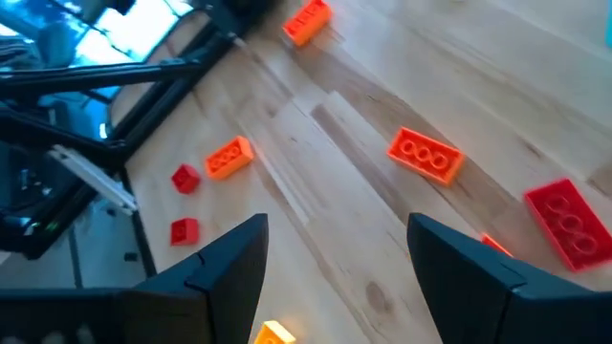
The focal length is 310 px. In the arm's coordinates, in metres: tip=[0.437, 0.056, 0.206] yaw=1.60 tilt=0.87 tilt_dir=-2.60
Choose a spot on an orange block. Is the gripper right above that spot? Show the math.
Orange block: at (426, 156)
Spot straight below the gripper: (443, 266)
Error right in the image ~ 0.003 m
Error up in the image ~ 0.102 m
Image right, in the arm's axes = (cos(yaw), sin(yaw)) = (cos(1.60), sin(1.60)) = (-0.029, 1.000)
Image up, in the arm's axes = (-sin(yaw), cos(yaw)) = (-1.000, -0.029)
Move = error right * image right + error up * image up = 0.003 * (-0.029, 1.000) + 0.102 * (-1.000, -0.029) = (-0.102, 0.000) m
Goal = tip + move = (0.437, 0.056) + (-0.102, 0.000) = (0.335, 0.056) m
Length of the move = sqrt((-0.102)**2 + 0.000**2) = 0.102 m
Lined up (within 0.02 m)? 0.102 >= 0.02, so no
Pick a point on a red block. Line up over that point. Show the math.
Red block: at (564, 222)
Spot straight below the gripper: (443, 266)
Error right in the image ~ 0.093 m
Error up in the image ~ 0.027 m
Image right, in the arm's axes = (cos(yaw), sin(yaw)) = (cos(1.60), sin(1.60)) = (-0.029, 1.000)
Image up, in the arm's axes = (-sin(yaw), cos(yaw)) = (-1.000, -0.029)
Move = error right * image right + error up * image up = 0.093 * (-0.029, 1.000) + 0.027 * (-1.000, -0.029) = (-0.030, 0.092) m
Goal = tip + move = (0.437, 0.056) + (-0.030, 0.092) = (0.407, 0.148) m
Length of the move = sqrt((-0.030)**2 + 0.092**2) = 0.097 m
Lined up to begin with (within 0.02 m)? 0.097 >= 0.02, so no
